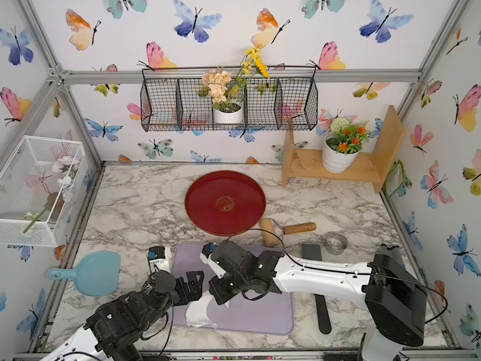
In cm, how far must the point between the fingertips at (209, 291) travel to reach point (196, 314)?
8.6
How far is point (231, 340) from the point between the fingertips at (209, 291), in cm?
14.4
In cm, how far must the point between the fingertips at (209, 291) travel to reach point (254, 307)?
15.0
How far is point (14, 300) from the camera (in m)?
0.756
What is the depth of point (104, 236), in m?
1.018
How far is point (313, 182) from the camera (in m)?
1.169
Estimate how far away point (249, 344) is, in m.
0.801
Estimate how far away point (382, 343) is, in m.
0.557
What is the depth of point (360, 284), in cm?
47.6
